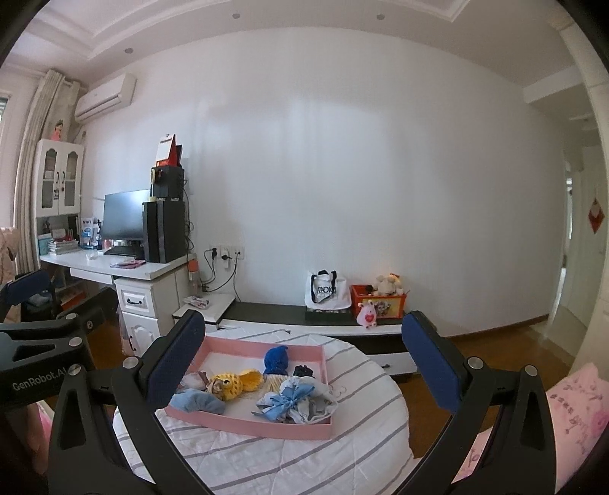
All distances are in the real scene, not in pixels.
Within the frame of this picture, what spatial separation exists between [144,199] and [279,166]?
107.2 cm

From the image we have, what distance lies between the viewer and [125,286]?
112.2 centimetres

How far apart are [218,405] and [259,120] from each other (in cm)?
170.3

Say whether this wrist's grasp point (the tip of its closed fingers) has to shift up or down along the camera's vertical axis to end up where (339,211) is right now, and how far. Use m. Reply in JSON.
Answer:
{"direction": "up", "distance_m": 0.273}

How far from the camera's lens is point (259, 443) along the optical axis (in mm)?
285

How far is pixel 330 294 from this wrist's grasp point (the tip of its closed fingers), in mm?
1445

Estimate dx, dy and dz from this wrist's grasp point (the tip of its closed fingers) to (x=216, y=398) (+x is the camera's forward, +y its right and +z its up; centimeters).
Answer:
(20.8, -15.4, -23.7)

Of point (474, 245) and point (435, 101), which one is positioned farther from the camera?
point (474, 245)

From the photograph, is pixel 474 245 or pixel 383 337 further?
pixel 474 245

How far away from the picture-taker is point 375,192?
5.193 feet

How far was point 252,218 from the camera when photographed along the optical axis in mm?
1632

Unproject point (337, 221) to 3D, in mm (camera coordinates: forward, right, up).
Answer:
(1621, 245, 166)

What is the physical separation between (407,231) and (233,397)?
1.595 meters

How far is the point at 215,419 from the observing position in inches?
11.63

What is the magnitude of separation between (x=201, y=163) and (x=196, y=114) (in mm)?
445

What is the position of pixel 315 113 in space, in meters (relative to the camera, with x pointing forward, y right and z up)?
(1.510, 0.100, 0.954)

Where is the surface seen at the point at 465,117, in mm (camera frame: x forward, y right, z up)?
(1445, 1426, 1115)

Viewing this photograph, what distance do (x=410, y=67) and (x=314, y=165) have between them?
1.273 metres

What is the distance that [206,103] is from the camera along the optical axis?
1.513 metres

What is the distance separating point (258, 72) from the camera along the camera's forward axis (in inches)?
57.73

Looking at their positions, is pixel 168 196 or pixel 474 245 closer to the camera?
pixel 168 196

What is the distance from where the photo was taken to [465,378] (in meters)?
0.057

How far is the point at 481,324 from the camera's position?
1.726 m

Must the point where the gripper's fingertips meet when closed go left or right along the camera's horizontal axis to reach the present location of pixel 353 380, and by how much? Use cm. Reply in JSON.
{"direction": "right", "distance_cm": 11.8}

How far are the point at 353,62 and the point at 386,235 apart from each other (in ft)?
4.670
